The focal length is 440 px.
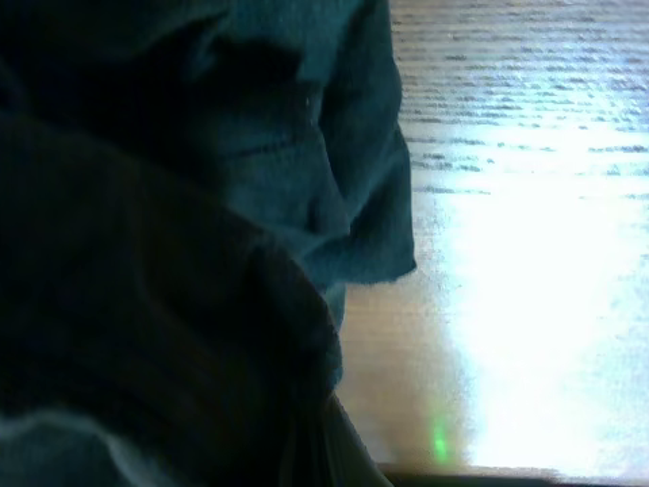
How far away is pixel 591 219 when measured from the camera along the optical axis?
16.8cm

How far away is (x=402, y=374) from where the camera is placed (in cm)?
25.5

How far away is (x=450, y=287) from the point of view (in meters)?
0.198

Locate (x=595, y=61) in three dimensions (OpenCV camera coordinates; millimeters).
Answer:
(76, -51, 126)

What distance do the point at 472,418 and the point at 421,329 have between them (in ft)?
0.370

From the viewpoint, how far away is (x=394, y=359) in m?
0.243

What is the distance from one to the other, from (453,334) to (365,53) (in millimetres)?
154

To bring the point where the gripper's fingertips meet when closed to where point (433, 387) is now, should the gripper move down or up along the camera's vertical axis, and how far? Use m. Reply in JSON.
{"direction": "down", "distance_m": 0.051}

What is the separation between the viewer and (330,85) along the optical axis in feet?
0.394

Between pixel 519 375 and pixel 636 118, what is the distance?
160mm

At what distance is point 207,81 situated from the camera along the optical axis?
112mm

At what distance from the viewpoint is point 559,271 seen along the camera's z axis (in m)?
0.188

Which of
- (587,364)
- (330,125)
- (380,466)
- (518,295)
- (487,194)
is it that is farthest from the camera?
(380,466)

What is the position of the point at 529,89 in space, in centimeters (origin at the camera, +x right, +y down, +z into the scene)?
(6.0, -4.5, 13.2)

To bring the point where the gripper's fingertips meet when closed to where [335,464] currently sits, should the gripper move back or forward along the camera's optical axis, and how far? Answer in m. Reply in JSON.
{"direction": "back", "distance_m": 0.036}

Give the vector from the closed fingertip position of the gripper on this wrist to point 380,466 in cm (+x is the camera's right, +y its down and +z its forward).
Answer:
(5.1, 15.0, 27.1)

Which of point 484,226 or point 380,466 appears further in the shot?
point 380,466

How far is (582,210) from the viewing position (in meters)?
0.165

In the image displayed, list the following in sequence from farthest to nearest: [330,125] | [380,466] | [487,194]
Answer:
[380,466] > [487,194] > [330,125]

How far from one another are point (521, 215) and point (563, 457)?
26.2 cm

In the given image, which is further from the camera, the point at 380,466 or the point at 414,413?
the point at 380,466

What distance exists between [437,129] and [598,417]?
9.73 inches

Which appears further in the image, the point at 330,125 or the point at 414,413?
the point at 414,413

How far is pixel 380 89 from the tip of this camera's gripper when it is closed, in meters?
0.085

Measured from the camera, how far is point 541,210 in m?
0.165

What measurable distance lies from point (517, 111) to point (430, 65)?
32 mm

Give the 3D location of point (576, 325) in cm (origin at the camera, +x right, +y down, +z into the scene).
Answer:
(12.0, 3.9, 21.6)
